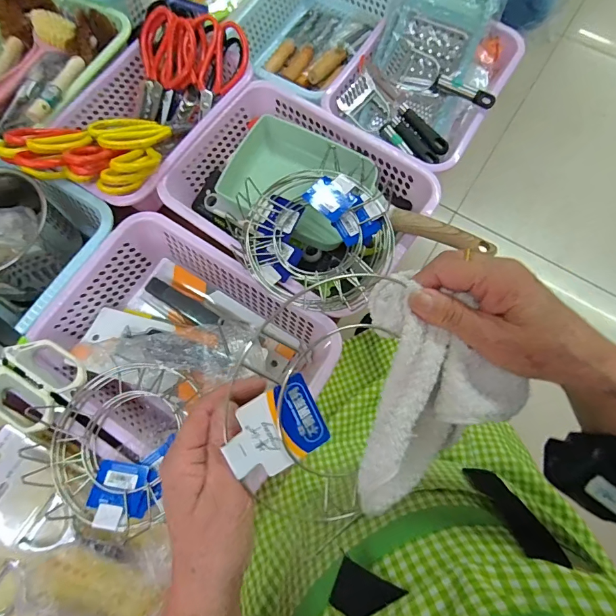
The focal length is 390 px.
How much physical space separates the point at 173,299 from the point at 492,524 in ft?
1.530

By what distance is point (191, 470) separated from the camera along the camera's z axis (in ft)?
0.760

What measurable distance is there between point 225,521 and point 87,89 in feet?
2.241

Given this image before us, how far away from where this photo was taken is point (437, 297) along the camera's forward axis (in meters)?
0.254

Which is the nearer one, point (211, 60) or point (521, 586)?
point (521, 586)

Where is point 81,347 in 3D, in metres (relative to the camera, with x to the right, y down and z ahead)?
(-0.295, 0.051, 0.511)

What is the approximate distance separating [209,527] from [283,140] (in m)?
0.504

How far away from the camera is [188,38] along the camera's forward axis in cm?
58.9

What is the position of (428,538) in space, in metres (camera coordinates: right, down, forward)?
(0.091, 0.175, 0.297)

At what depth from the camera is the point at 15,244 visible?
0.531 meters

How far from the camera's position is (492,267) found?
24.7cm

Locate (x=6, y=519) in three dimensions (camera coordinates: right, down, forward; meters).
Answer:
(-0.303, 0.213, 0.393)

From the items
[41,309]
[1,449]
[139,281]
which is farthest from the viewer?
[139,281]

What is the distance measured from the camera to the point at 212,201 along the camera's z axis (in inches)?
22.72

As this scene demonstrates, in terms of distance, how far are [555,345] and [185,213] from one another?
45.6cm

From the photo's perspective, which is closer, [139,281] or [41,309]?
[41,309]

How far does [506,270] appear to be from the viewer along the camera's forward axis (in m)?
0.243

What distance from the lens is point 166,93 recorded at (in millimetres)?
627

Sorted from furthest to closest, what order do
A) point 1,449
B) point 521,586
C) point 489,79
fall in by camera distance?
point 489,79 > point 1,449 > point 521,586

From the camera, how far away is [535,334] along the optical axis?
232 millimetres

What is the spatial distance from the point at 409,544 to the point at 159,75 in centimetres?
71.0

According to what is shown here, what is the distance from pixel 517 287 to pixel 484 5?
22.13 inches
